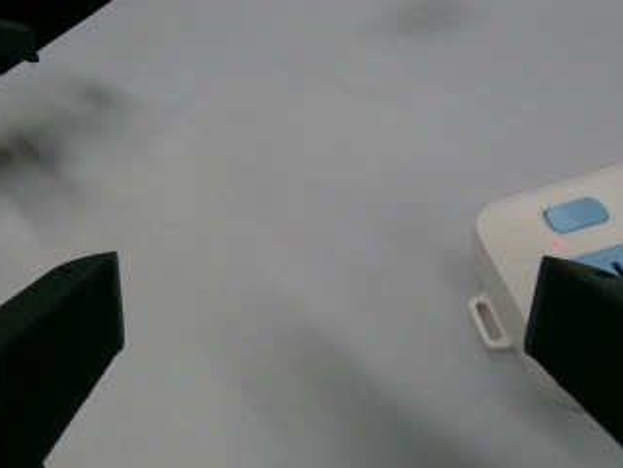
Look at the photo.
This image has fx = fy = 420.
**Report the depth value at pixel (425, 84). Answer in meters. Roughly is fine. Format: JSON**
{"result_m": 0.26}

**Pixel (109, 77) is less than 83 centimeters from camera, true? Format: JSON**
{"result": true}

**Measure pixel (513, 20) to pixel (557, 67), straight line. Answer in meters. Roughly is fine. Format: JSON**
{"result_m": 0.05}

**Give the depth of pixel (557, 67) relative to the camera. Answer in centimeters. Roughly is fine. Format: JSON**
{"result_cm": 23}

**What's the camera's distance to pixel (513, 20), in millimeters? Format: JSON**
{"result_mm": 268}

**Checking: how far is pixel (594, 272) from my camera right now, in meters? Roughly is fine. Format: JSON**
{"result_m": 0.08}

